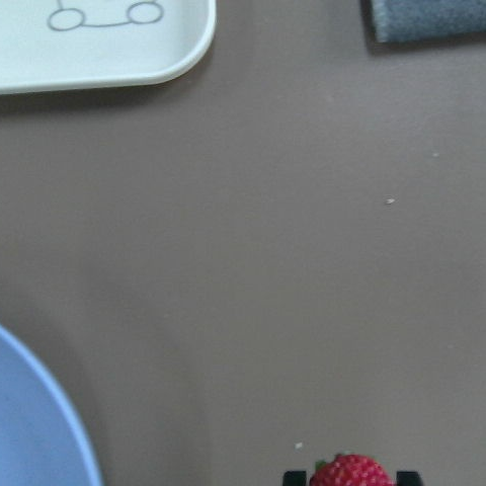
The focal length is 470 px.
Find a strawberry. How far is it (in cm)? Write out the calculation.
Pixel: (351, 470)
Endpoints: (316, 469), (384, 469)
Apparent size = 384 - 316 = 68 px
Real size: about 2.2 cm
Depth = focal length * real size / apparent size = 470 * 2.2 / 68 = 15.2 cm
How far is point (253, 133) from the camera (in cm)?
23.2
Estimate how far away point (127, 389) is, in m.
0.220
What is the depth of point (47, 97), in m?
0.239
